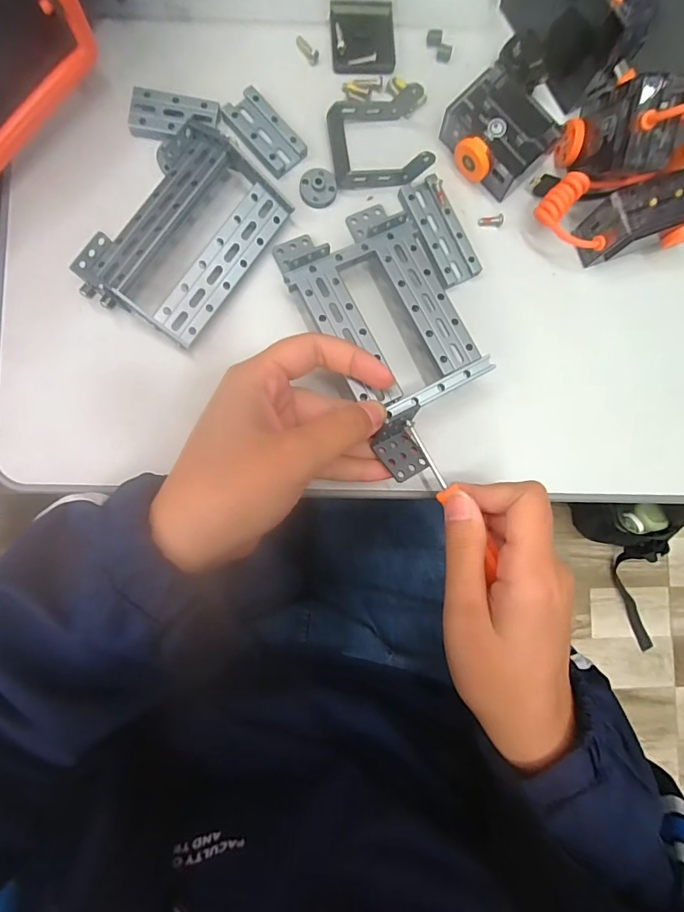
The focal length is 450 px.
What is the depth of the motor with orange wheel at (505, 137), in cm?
26.3
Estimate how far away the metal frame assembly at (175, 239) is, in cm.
24.5
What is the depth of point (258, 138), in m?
0.258
